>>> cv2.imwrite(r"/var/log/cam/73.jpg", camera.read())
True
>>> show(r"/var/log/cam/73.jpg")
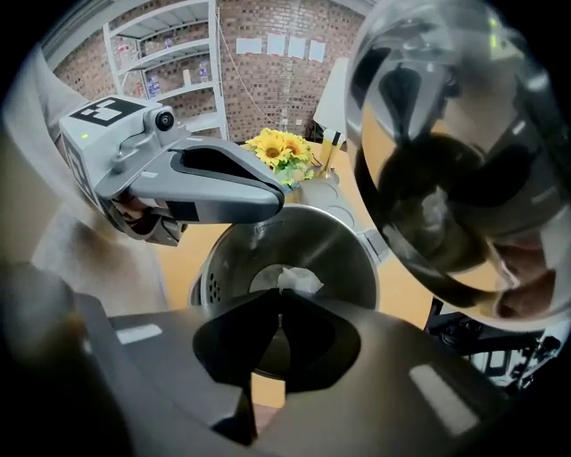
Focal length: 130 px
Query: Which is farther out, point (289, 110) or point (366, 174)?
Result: Point (289, 110) is more distant.
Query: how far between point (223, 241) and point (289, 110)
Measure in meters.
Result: About 2.398 m.
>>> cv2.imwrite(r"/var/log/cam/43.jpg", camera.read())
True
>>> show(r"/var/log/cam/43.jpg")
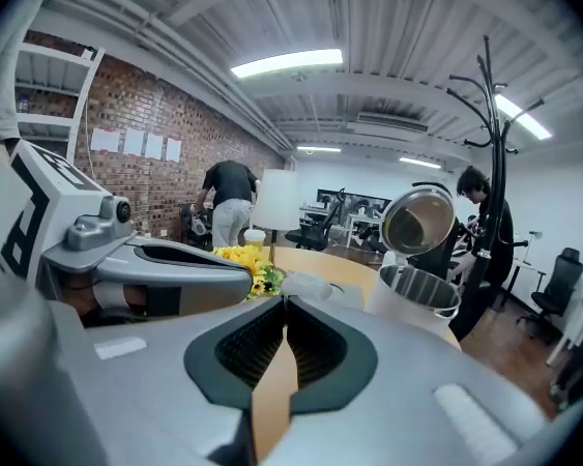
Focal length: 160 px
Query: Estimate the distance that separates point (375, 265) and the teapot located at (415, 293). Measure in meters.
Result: Around 2.873 m.
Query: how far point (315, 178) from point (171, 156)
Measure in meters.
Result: They're about 4.134 m apart.
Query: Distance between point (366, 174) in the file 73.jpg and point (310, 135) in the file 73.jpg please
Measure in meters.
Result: I get 2.590 m.
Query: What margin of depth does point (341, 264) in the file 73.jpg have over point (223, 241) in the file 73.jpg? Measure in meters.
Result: By about 0.029 m.
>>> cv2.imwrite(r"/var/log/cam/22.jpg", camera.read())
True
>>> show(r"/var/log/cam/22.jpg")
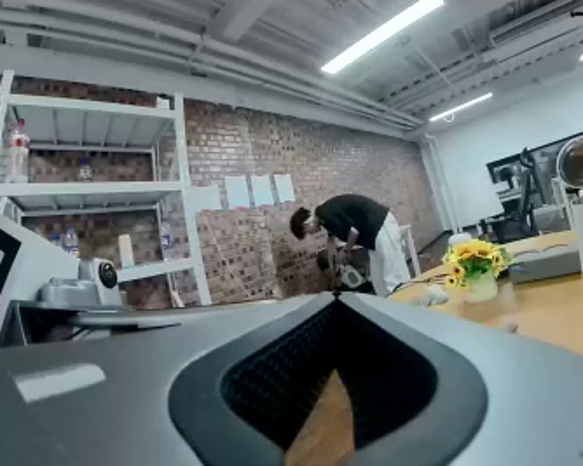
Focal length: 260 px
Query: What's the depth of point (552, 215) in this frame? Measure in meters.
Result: It's 3.354 m away.
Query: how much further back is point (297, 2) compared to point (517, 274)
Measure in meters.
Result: Point (297, 2) sits 1.133 m further back.
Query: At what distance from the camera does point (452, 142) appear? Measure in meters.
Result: About 4.559 m.
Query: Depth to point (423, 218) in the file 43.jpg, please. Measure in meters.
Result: Approximately 0.207 m.
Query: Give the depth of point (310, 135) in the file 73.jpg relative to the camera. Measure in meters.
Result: It's about 2.116 m away.
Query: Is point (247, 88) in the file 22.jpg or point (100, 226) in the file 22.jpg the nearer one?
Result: The nearer one is point (100, 226) in the file 22.jpg.
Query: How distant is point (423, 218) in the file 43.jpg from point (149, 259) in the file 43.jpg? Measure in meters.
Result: I get 0.334 m.
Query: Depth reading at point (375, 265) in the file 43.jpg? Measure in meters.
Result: Point (375, 265) in the file 43.jpg sits about 2.731 m away.
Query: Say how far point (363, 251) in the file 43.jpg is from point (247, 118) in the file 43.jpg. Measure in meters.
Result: Estimated: 3.997 m.
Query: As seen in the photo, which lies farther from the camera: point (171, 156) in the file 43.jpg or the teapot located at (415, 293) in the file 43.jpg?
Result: I'd go with point (171, 156) in the file 43.jpg.
